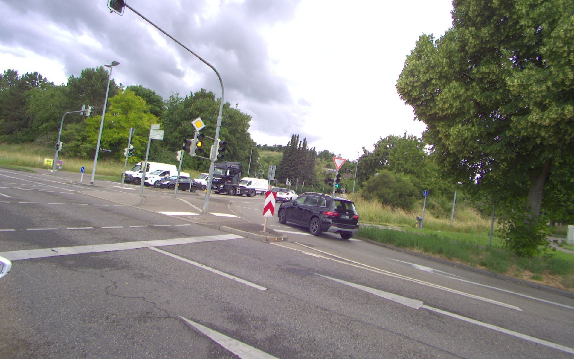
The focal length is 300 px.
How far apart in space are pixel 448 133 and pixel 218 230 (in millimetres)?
8277

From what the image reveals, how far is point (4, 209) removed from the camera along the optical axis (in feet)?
25.0

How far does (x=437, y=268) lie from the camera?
8.74m

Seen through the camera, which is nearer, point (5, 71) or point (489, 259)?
point (489, 259)

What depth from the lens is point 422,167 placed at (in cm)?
3522

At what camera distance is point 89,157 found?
4833 cm

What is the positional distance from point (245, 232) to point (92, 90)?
5192cm

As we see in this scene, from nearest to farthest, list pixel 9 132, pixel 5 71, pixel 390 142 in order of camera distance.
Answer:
pixel 390 142
pixel 9 132
pixel 5 71

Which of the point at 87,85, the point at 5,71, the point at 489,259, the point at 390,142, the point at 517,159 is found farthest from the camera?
the point at 5,71

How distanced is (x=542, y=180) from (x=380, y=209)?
45.0 ft

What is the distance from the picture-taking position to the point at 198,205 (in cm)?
1588

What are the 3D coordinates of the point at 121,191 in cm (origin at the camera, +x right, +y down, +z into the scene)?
(-1057, 26, 1874)

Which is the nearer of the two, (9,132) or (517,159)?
(517,159)

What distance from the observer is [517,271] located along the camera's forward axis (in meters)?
9.24

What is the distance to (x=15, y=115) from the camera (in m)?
53.4

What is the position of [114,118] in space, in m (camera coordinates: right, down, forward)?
(-26.75, -10.30, 45.54)

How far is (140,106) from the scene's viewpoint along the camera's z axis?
48.6m

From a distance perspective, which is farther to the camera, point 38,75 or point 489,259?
point 38,75

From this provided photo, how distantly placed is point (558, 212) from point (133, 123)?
5022 cm

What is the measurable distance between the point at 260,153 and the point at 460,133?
6545 cm

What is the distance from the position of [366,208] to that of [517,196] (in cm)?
1202

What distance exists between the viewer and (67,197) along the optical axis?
1202 cm

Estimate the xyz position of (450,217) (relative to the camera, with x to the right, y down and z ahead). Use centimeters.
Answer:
(1502, 265, 2737)
